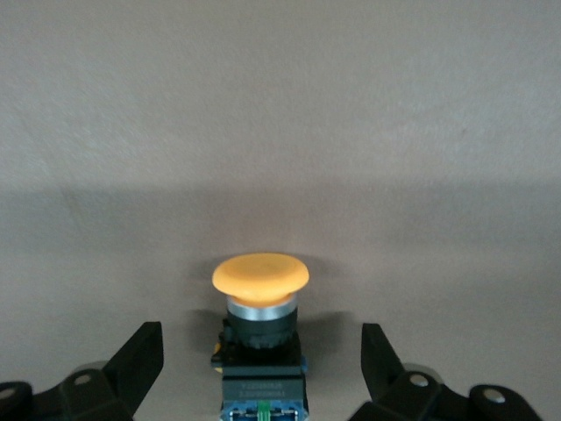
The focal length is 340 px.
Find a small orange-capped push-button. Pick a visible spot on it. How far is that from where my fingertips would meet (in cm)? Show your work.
Where the fingertips would meet: pixel (261, 342), depth ≈ 16.4 cm
Small orange-capped push-button: pixel (259, 280), depth ≈ 12.8 cm
Ahead = object depth − fingertip depth = 12.8 − 16.4 = -3.6 cm
Right of the fingertips ≈ 0.2 cm
Down from the fingertips ≈ -3.8 cm
Distance = √(ahead² + right² + down²) = √((-3.6)² + 0.2² + (-3.8)²) = 5.2 cm
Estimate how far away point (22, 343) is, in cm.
16.1
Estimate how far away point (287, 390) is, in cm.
12.7
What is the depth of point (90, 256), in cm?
15.5
